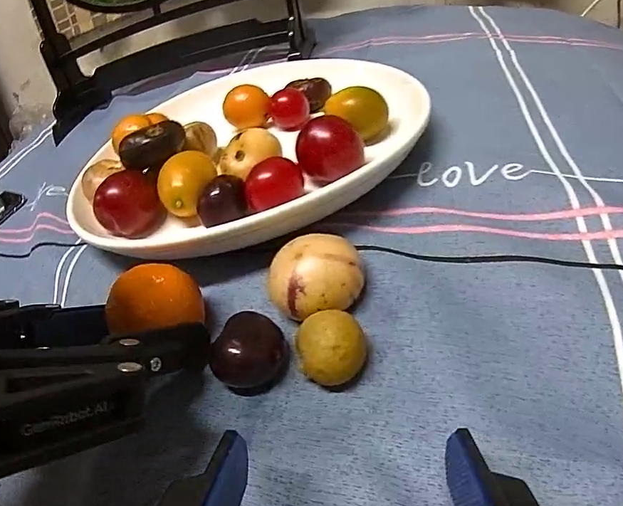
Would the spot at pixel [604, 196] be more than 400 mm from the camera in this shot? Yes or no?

no

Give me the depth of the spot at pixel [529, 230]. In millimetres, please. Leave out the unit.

193

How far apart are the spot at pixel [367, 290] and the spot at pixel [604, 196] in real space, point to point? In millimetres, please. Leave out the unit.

138

